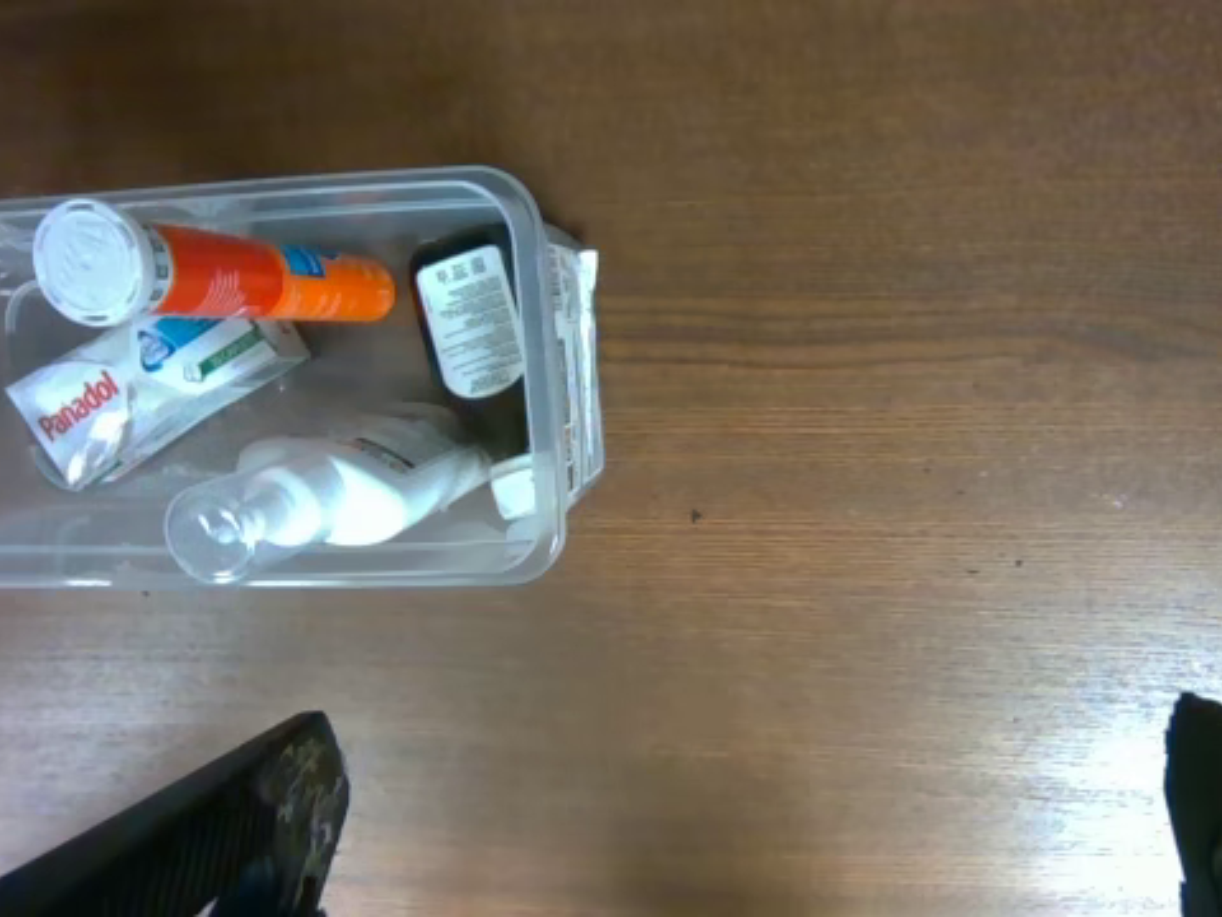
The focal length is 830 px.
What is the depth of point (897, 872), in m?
0.378
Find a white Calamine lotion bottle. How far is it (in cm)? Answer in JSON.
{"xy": [339, 492], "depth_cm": 26.8}
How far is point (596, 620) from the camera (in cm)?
37.6
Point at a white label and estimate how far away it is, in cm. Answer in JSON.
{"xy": [464, 284], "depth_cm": 31.5}
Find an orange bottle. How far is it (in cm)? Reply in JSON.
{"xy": [120, 268], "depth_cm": 22.6}
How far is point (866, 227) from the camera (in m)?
0.332
